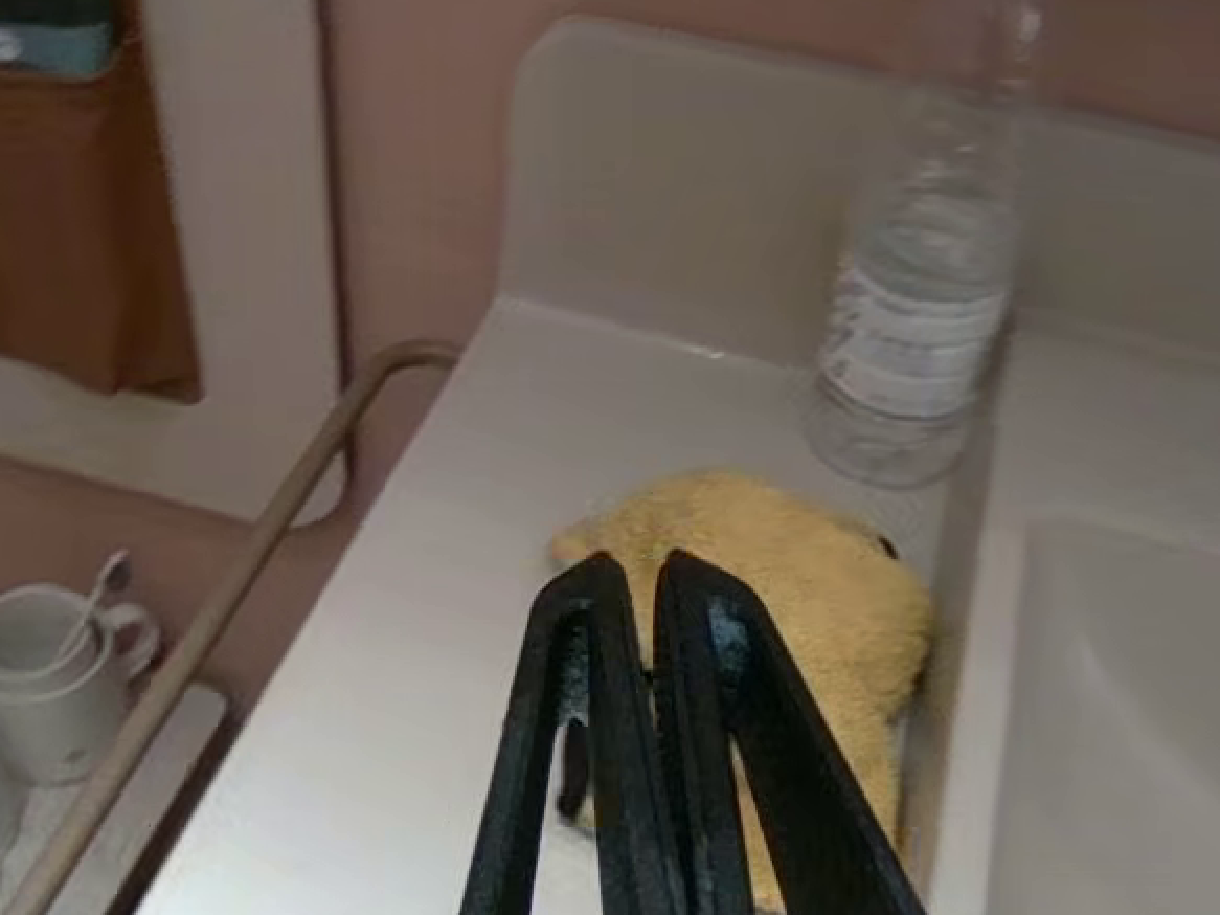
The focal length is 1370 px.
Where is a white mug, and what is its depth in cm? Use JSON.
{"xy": [59, 656], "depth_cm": 91.9}
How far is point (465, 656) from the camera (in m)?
0.489
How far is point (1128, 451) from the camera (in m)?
0.510
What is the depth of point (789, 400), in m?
0.598
